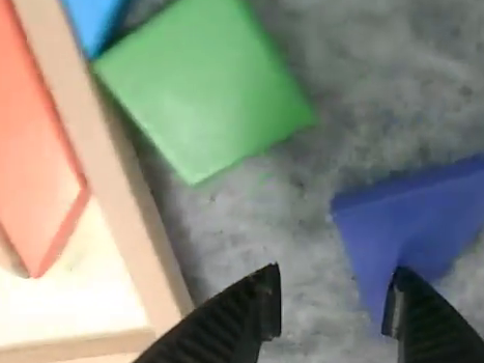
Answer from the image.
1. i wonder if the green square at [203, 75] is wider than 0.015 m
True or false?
true
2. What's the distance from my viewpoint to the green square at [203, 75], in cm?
10.1 cm
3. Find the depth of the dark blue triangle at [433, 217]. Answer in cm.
11.9 cm
